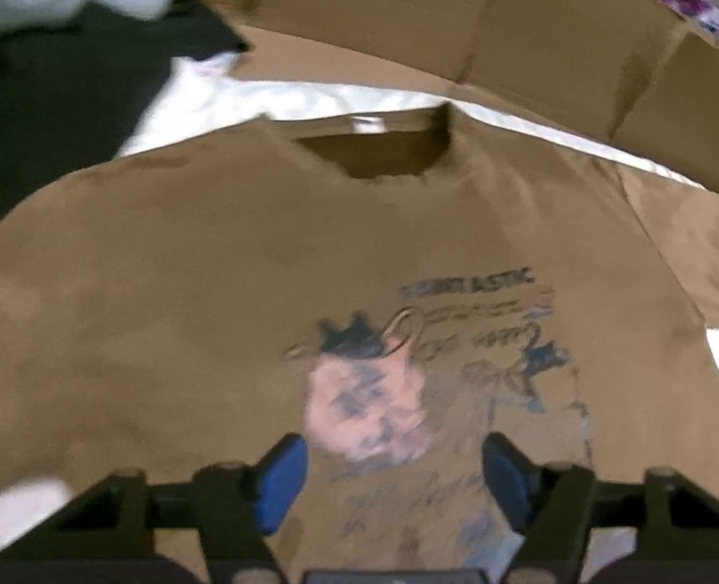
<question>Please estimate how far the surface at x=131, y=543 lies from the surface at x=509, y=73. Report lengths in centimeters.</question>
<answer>I get 57 centimetres.</answer>
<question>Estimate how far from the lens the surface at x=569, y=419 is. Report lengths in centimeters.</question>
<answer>I'd say 33 centimetres.</answer>
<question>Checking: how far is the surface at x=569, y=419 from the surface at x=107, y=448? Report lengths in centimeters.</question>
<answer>Close to 33 centimetres.</answer>
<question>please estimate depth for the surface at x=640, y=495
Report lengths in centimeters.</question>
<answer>7 centimetres or so.</answer>
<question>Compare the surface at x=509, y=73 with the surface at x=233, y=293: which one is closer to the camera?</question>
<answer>the surface at x=233, y=293</answer>
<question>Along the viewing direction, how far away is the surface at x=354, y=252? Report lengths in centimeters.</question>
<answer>35 centimetres, roughly.</answer>
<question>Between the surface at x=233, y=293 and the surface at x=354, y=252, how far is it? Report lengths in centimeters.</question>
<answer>About 10 centimetres apart.</answer>
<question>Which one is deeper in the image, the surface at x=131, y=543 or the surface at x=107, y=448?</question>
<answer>I'd go with the surface at x=107, y=448.</answer>
